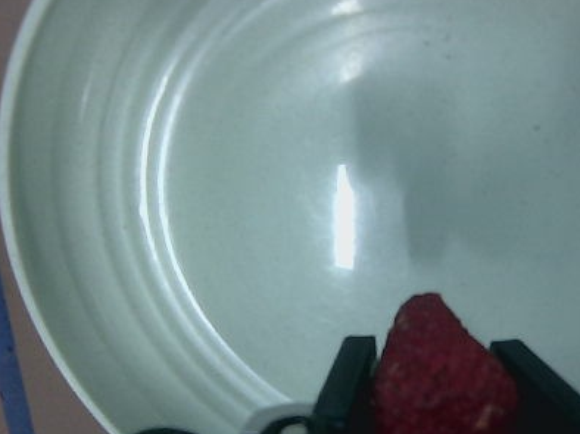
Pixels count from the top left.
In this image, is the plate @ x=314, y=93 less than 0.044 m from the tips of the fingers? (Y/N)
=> N
